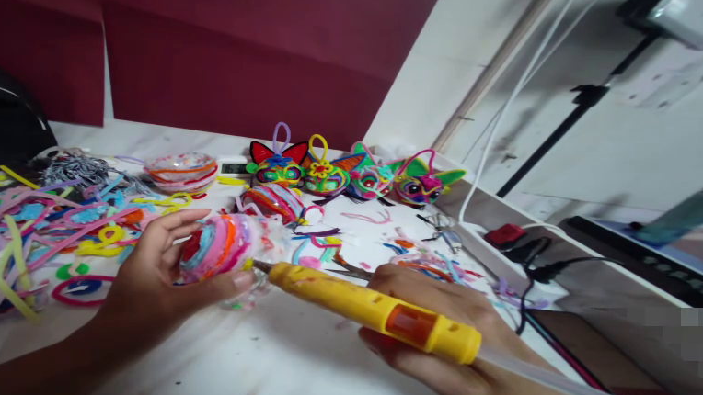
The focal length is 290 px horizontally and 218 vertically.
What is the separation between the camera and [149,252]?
0.530ft

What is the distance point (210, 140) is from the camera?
525mm

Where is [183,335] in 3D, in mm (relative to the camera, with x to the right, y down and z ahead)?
(-144, 161, 213)

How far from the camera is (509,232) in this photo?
50.1 centimetres

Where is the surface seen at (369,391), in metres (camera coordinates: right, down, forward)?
(0.014, 0.211, 0.234)

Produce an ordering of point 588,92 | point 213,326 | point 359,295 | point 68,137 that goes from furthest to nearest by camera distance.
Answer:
point 588,92 → point 68,137 → point 213,326 → point 359,295

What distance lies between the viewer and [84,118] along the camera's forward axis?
1.345 ft

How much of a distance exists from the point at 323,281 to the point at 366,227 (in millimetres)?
351

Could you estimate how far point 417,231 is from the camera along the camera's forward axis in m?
0.546

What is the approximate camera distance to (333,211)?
20.87 inches

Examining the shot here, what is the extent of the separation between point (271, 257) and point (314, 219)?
0.265 metres

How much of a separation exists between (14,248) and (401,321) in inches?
13.15

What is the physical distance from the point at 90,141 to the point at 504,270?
2.512ft

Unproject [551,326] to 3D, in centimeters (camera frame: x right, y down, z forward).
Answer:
(22.2, 20.1, 39.7)

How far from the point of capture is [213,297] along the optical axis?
0.150 metres

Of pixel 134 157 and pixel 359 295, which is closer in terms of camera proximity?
pixel 359 295

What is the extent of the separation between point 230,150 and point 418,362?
529 millimetres

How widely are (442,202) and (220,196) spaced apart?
0.466 meters

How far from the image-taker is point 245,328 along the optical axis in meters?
0.243

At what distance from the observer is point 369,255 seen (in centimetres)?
42.2

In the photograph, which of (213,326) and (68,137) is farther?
(68,137)

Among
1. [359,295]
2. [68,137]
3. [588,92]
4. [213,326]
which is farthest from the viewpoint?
[588,92]

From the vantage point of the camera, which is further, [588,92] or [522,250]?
[588,92]
